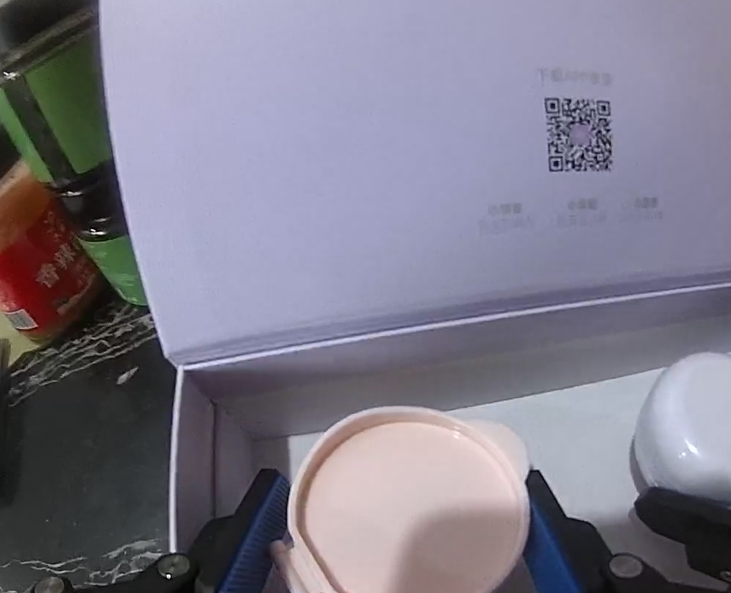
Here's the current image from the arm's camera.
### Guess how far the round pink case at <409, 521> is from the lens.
9.5 centimeters

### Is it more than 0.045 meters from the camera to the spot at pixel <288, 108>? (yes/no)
yes

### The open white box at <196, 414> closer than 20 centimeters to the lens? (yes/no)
yes

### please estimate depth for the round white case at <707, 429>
9.2 centimeters

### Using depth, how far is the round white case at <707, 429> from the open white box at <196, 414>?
14.1 centimeters

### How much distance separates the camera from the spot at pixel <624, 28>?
8.8 centimeters

